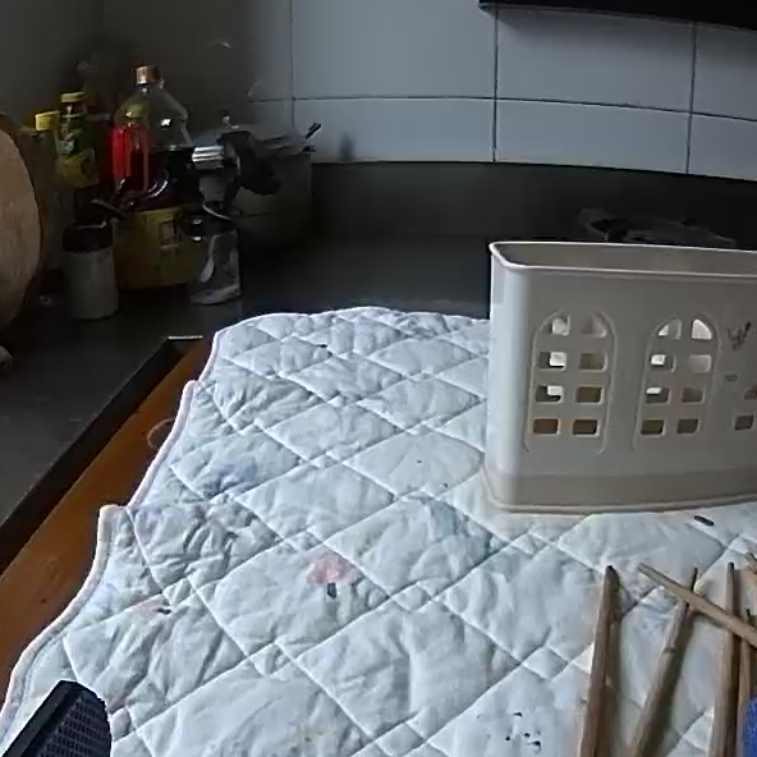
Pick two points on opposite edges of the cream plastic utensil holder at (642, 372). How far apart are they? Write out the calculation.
True span ≈ 15.4 cm
Opposite edges: (643, 508), (653, 245)
Apparent span = sqrt((653 - 643)^2 + (508 - 245)^2) = 263 px
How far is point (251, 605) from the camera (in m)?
0.369
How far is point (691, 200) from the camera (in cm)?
119.6
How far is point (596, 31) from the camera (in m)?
1.092
